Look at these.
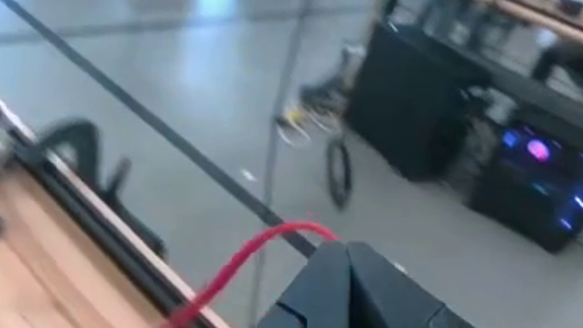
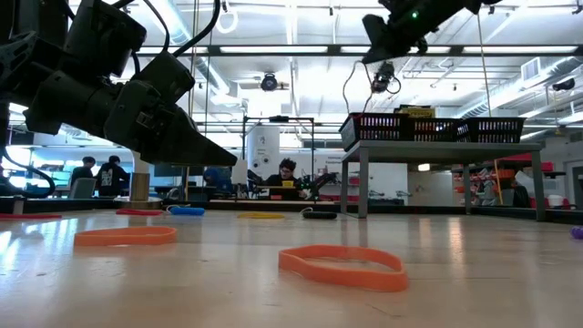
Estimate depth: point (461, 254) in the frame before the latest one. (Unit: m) 2.02 m
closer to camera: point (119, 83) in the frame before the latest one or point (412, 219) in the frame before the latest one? Point (412, 219) in the frame before the latest one
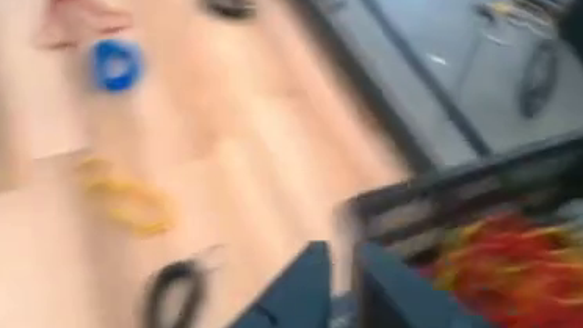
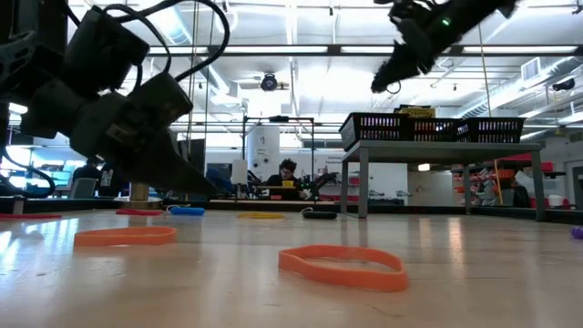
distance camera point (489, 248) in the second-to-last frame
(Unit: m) 0.23 m
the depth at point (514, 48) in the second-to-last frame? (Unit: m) 2.21 m
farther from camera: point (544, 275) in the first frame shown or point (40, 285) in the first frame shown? Point (544, 275) in the first frame shown
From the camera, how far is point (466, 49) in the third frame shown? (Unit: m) 2.12 m
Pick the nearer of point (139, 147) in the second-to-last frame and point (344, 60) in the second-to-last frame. Point (139, 147) in the second-to-last frame
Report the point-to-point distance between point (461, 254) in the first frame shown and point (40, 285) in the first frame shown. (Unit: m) 1.83 m
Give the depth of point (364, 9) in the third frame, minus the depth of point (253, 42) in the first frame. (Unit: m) -1.30 m
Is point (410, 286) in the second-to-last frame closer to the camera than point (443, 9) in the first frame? Yes
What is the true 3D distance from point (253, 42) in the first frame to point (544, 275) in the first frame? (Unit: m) 2.30 m
